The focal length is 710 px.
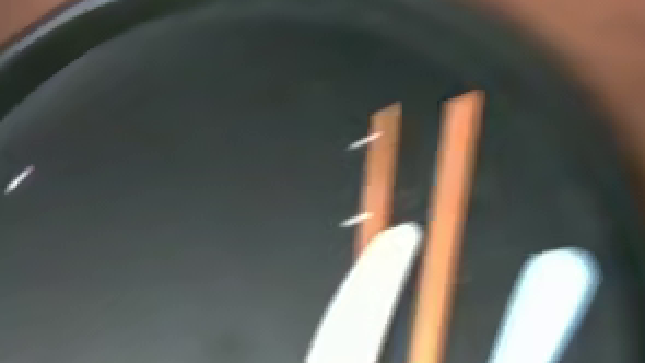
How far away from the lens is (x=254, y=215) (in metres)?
0.321

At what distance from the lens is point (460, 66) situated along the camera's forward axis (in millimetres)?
315

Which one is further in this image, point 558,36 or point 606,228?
point 558,36

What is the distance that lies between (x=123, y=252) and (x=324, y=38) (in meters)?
0.133

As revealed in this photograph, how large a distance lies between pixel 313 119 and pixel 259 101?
2.8 cm

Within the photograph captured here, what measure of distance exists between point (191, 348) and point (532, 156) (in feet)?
0.549

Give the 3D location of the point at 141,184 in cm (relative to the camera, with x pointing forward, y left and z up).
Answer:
(34.0, 8.1, -0.2)

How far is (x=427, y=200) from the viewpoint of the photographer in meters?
0.300

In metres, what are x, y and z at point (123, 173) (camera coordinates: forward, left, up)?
(0.344, 0.089, 0.002)

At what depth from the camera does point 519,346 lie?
0.883ft

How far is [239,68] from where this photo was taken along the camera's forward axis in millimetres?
345

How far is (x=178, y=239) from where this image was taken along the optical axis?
327mm

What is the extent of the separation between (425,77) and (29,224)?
0.193m

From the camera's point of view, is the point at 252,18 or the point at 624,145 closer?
the point at 624,145

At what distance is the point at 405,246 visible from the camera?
29.3 centimetres

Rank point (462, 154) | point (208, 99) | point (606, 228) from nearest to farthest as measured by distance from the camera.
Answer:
point (606, 228) < point (462, 154) < point (208, 99)

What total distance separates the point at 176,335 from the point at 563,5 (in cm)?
22.5

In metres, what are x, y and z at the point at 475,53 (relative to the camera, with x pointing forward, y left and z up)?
(0.311, -0.068, 0.056)

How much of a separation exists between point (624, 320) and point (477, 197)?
7.8 centimetres

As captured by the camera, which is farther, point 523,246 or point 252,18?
point 252,18

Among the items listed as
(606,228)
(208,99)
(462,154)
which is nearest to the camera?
(606,228)

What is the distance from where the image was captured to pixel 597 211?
278 mm

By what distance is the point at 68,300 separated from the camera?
333 millimetres
